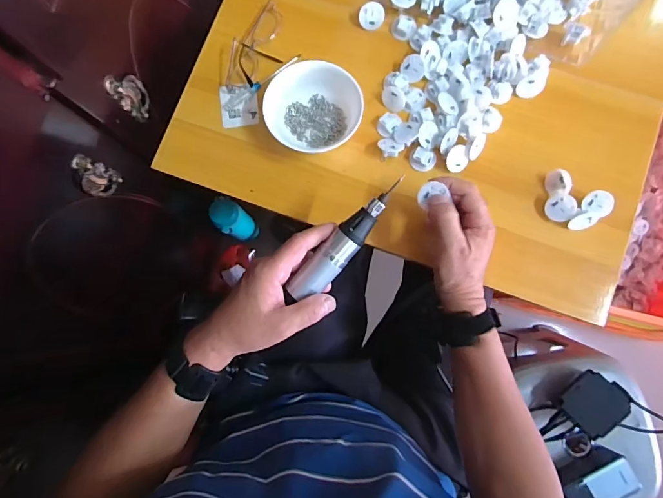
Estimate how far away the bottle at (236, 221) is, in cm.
85.1
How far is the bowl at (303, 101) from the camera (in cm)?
49.8
